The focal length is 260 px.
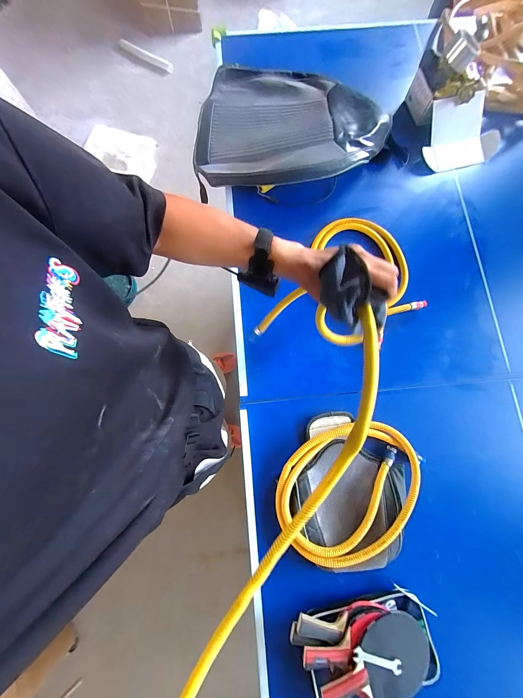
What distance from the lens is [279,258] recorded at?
1.235 ft

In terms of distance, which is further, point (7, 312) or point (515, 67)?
point (515, 67)

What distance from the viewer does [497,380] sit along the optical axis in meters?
0.756

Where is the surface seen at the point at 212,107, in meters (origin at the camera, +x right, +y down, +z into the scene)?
(-0.173, -0.846, 0.917)

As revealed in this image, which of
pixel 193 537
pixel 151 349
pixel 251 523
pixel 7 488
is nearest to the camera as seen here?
pixel 7 488

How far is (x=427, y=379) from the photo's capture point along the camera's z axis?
29.02 inches

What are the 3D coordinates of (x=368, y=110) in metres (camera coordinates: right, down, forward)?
(0.346, -0.770, 0.844)

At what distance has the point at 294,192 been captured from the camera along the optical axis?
0.820 m

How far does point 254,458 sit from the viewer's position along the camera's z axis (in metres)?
0.691

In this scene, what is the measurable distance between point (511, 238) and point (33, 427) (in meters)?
1.518

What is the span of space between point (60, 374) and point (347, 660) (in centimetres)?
79.0

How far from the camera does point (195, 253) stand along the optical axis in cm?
38.1

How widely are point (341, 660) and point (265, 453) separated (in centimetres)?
42.4

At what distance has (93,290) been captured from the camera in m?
0.249

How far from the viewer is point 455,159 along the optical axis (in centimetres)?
90.0

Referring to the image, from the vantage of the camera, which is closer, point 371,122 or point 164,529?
point 371,122

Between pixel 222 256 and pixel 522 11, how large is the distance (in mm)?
1816

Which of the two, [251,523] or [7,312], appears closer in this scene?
[7,312]

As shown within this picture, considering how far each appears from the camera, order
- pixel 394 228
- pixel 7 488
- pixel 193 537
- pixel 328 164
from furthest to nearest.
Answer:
1. pixel 193 537
2. pixel 394 228
3. pixel 328 164
4. pixel 7 488

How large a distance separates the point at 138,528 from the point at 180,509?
1289 mm

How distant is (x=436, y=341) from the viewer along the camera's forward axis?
0.764m

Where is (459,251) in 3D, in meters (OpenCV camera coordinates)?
(0.636, -0.315, 0.841)

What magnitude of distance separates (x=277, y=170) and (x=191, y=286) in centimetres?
92.9
